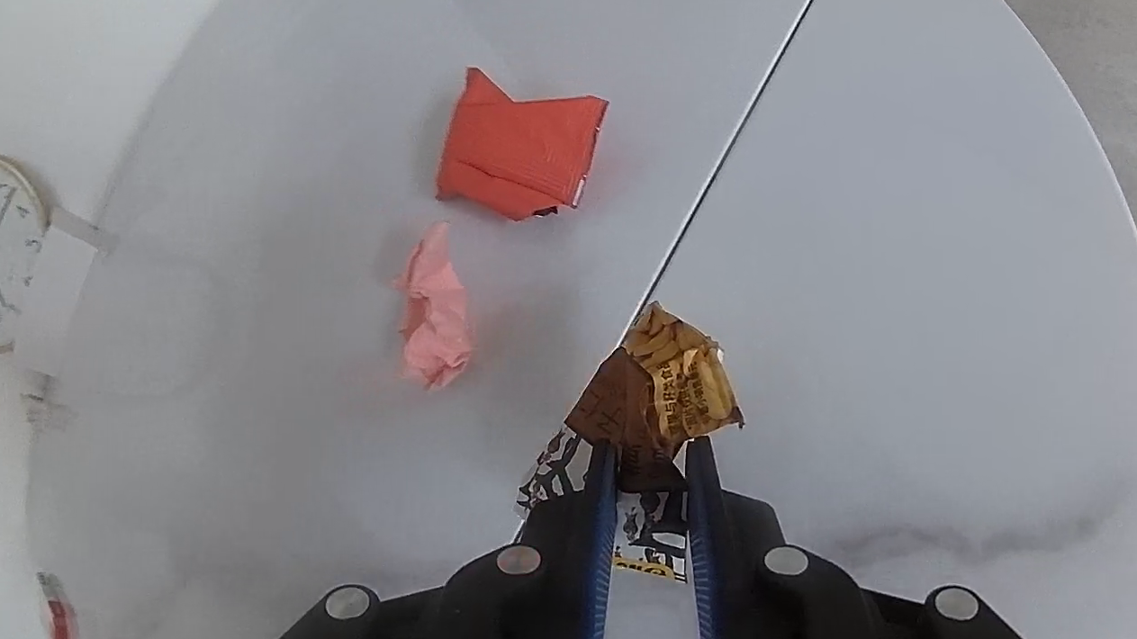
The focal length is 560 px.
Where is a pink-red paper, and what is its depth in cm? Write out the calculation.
Location: (437, 323)
Endpoints: (426, 231), (439, 387)
Apparent size = sqrt((439 - 426)^2 + (387 - 231)^2) = 157 px
Actual size ≈ 5.7 cm
Distance from the camera = focal length * actual size / apparent size = 560 * 5.7 / 157 = 20.3 cm
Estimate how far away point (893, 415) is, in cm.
14.4
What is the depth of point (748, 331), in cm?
16.5
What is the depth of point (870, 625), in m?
0.064
